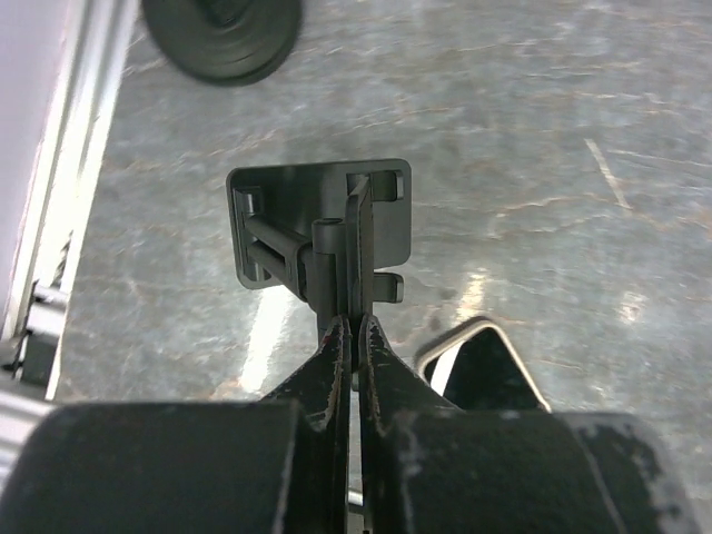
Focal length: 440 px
- Guess how far the spot at pixel (674, 135) is from the lens. I need it in centimeters. Leave out the unit.
= 33.3
- Distance of the spot at pixel (130, 201) from the lens (centimeters)? Leave out the unit.
= 33.1
- Give me the direct distance from the spot at pixel (669, 432) to the spot at pixel (48, 302). I need it in centimeters. Leave out the unit.
= 53.6
- Give me the depth of the spot at pixel (319, 18). I need it in centimeters. Leave out the unit.
= 31.4
- Can you tell how far the spot at pixel (208, 294) is from the camera (centimeters)? Leave out the unit.
= 34.3
- How far is the spot at pixel (130, 201) away from the spot at pixel (674, 135) (centimeters)? Leave out the unit.
= 42.1
